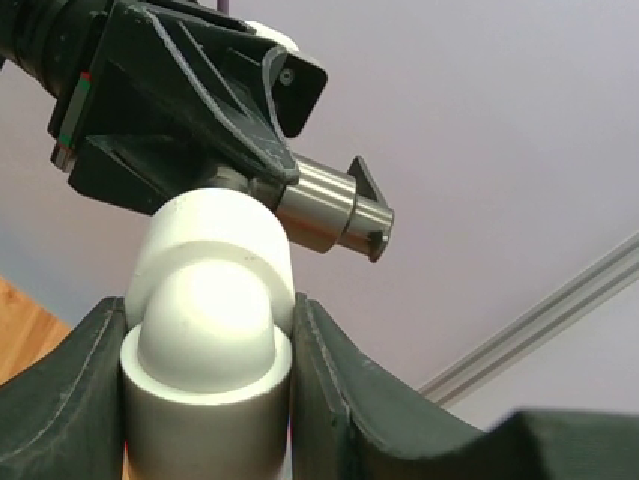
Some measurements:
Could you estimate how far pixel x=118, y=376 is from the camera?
11.6 cm
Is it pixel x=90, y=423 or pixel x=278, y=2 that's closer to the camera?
pixel x=90, y=423
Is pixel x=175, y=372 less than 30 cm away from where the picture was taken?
yes
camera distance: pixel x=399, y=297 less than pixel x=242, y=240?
no
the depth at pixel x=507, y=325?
88.3 cm
